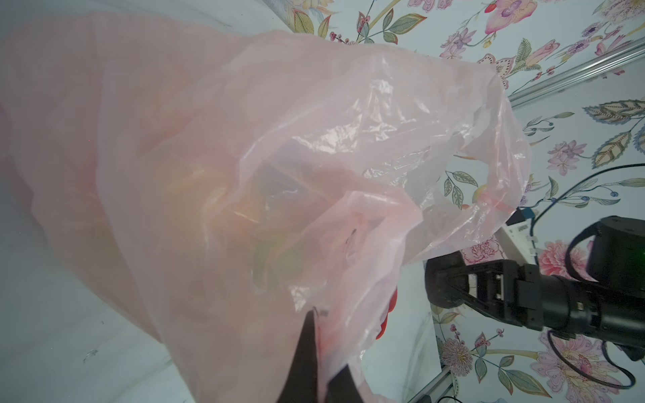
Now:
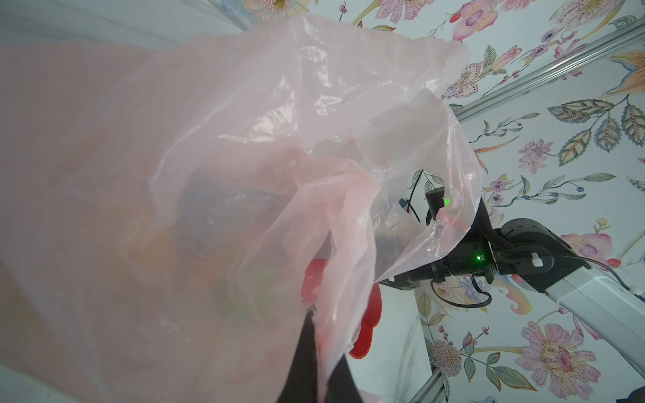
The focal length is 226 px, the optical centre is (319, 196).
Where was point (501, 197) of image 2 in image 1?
[525, 198]
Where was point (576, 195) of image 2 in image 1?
[609, 200]
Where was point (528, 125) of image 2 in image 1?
[561, 125]
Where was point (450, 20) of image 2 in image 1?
[485, 10]
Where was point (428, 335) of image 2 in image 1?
[439, 333]
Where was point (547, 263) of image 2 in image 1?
moved
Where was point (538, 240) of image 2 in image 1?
moved
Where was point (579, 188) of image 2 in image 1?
[614, 193]
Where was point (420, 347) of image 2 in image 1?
[430, 343]
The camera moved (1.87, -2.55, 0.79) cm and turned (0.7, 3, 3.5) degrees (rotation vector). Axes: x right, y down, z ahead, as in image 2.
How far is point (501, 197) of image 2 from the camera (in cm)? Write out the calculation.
Match in image 1: (525, 198)
Lens distortion: small
Corrected for the turn = (525, 198) rotated by (-0.7, -3, -3.5) degrees = (504, 189)
Disparity in y = 189 - 197 = -8 px, too small to triangulate
Depth ≈ 70.1 cm
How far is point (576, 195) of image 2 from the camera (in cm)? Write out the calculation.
Match in image 1: (609, 200)
Lens distortion: small
Corrected for the turn = (609, 200) rotated by (-0.7, -3, -3.5) degrees = (579, 186)
Disparity in y = 186 - 195 = -9 px, too small to triangulate
Depth ≈ 59.8 cm
